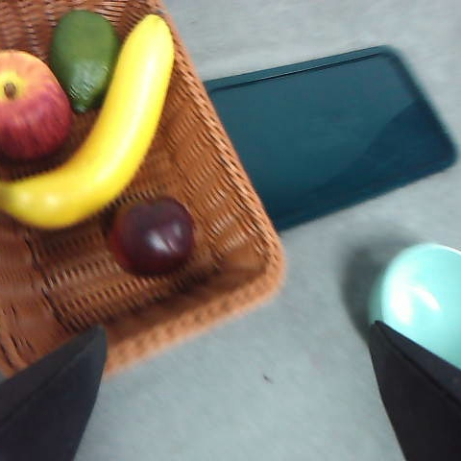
<question>The green avocado: offset from the fingertips, in the hand frame? Answer in centimetres.</question>
<answer>left 11.9, up 7.8, forward 25.2</answer>
<question>how far is the plum in front of gripper along the direction its pointing
Answer in centimetres. Number only.</question>
<answer>16.3</answer>
<question>Forward distance along the tool axis, fingertips to the yellow banana? Answer in centimetres. Number only.</question>
<answer>21.2</answer>
<question>Determine whether the gripper is lined up with the brown wicker basket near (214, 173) to a tolerance of 5 cm. Yes or no?</question>
<answer>yes</answer>
<question>Along the approach axis, how far is the red apple ahead of the jaws? Answer in centimetres. Number only.</question>
<answer>19.6</answer>
<question>The plum is on the left or the right of the end effector?</question>
<answer>left</answer>
<question>To line the hand up with the yellow banana, how far left or right, and how far up or down? Answer in centimetres.</question>
<answer>left 10.3, up 1.1</answer>
<question>Identify whether the red apple is left or right of the gripper in the image.</question>
<answer>left</answer>
